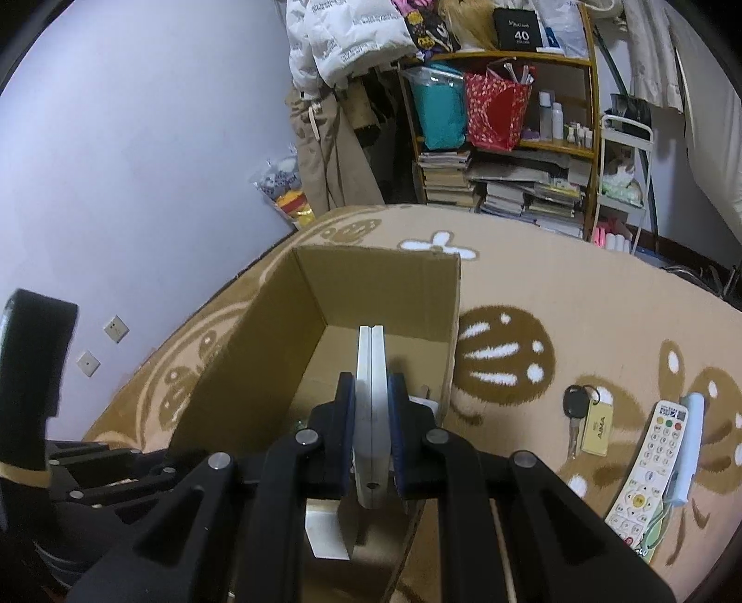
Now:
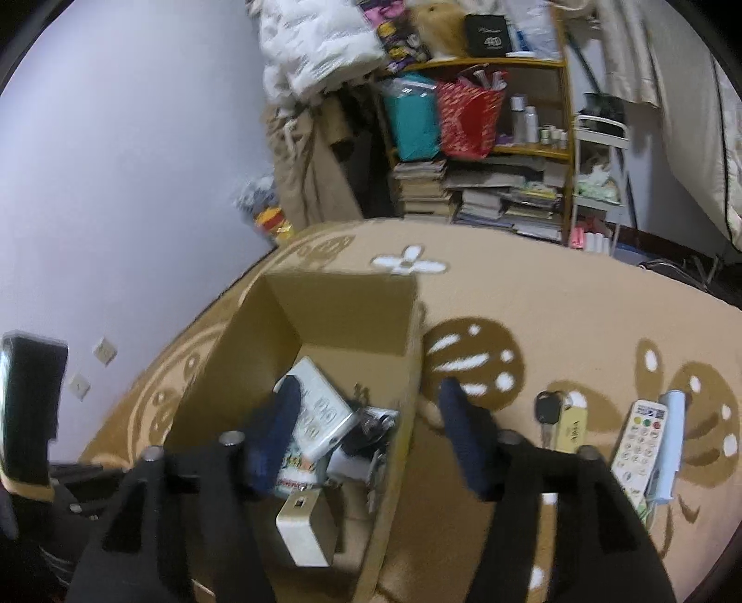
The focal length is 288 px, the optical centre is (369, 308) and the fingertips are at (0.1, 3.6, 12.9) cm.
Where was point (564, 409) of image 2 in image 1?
[592, 404]
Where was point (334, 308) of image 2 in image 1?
[366, 288]
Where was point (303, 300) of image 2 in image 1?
[334, 278]
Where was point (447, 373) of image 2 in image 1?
[478, 360]
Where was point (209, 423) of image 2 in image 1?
[227, 404]
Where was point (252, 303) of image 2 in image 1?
[279, 279]
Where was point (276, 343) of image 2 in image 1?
[299, 323]
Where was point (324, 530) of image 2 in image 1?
[349, 522]
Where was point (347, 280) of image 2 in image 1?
[386, 257]
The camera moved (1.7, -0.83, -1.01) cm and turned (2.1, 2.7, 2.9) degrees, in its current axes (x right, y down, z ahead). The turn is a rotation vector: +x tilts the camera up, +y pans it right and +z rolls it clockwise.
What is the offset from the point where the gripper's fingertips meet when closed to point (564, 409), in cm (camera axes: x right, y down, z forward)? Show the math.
Same point in image 1: (592, 404)
Lens distortion: too large to triangulate
Depth ~ 20.3 cm
Right of the camera ~ 17.6 cm
Down from the camera ~ 9.2 cm
From the fingertips = (right, down, depth) - fingertips = (17.6, 9.2, 20.3) - (0.1, 3.6, 12.9) = (17.5, 5.6, 7.4) cm
Would closing now pinch that exact spot? no
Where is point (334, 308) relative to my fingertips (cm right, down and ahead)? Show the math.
Same point in image 1: (366, 288)
Lens distortion: small
Corrected for the turn = (366, 288) rotated by (-2.1, -2.7, -2.9) degrees = (352, 299)
Shift in x = 352 - 334 = 18 px
Pixels from centre = 352 - 369 = -17 px
Depth = (focal length * move right - pixels from centre * move ahead) / shift = (288 * 1.7 - (-17) * (-1.01)) / 18 = (489.6 - 17.17) / 18 = 472.43 / 18 = 26.2 cm
Right of the camera = (x - centre x) * depth / focal length = (334 - 369) * 26.2 / 288 = -3.2 cm
Down from the camera = (y - centre y) * depth / focal length = (308 - 308) * 26.2 / 288 = 0.0 cm
From the fingertips = (right, down, depth) - fingertips = (-3.2, 0.0, 26.2) - (0.1, 3.6, 12.9) = (-3.3, -3.6, 13.3) cm
Would closing now pinch that exact spot? no
